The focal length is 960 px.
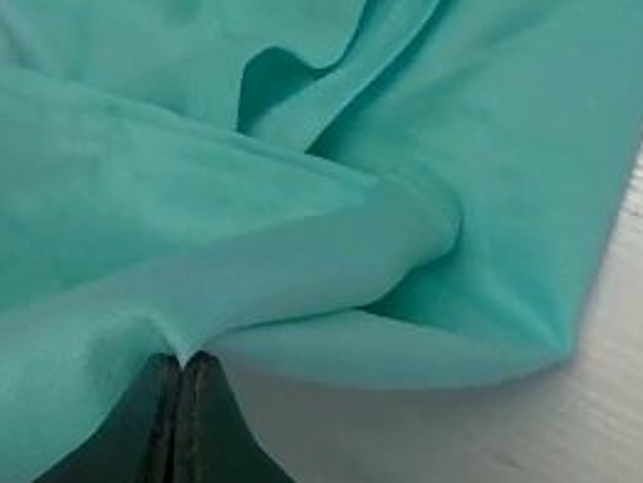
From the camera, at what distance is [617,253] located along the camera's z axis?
28.4 cm

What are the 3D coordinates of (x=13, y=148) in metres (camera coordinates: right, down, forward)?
(-0.109, -0.033, 0.331)

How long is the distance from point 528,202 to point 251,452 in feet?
0.678

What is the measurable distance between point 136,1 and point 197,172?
0.242 feet

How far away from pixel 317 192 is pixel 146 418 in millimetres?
190

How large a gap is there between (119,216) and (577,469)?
15.8cm

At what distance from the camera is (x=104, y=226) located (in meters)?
0.301

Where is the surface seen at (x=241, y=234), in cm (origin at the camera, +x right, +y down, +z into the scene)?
(-2.3, -0.2, 27.2)

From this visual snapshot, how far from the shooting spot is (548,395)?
288mm

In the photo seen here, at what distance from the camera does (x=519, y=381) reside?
29.1cm

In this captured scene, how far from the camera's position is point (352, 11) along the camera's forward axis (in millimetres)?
306

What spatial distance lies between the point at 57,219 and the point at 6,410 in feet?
0.445

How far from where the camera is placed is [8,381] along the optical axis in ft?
0.571

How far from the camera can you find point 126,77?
1.083ft

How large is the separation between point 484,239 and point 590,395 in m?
0.055

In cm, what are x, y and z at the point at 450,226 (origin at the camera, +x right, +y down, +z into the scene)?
(3.8, -0.4, 29.6)

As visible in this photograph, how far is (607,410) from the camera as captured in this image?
0.282 m

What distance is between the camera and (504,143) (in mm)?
297
